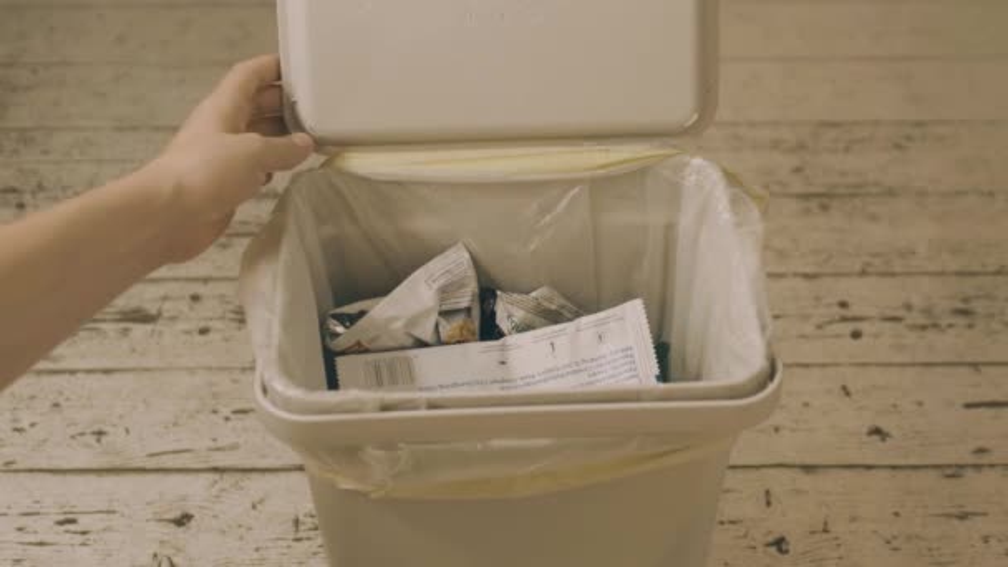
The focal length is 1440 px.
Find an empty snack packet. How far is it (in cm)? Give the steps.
Pixel: (413, 310)
Edge pixels: (327, 345), (478, 285)
Span in pixels = √((478 - 327)² + (345 - 285)²) = 162 px
Physical span ≈ 10.1 cm
Distance = focal length × physical span / span in pixels = 1440 × 10.1 / 162 = 89.8 cm
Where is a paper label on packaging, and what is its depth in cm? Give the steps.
Pixel: (519, 360)
Edge pixels: (340, 380), (652, 347)
Span in pixels = √((652 - 340)² + (380 - 347)²) = 314 px
Physical span ≈ 19.0 cm
Distance = focal length × physical span / span in pixels = 1440 × 19.0 / 314 = 87.1 cm
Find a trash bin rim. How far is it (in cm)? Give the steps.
Pixel: (523, 420)
Edge pixels: (269, 430), (771, 410)
Span in pixels = √((771 - 269)² + (430 - 410)²) = 502 px
Physical span ≈ 25.2 cm
Distance = focal length × physical span / span in pixels = 1440 × 25.2 / 502 = 72.3 cm
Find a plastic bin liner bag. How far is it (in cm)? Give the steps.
Pixel: (514, 249)
Edge pixels: (251, 319), (758, 269)
Span in pixels = √((758 - 251)² + (319 - 269)²) = 509 px
Physical span ≈ 31.9 cm
Distance = focal length × physical span / span in pixels = 1440 × 31.9 / 509 = 90.2 cm
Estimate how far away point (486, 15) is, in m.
0.864
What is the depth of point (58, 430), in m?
1.097
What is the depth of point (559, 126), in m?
0.878
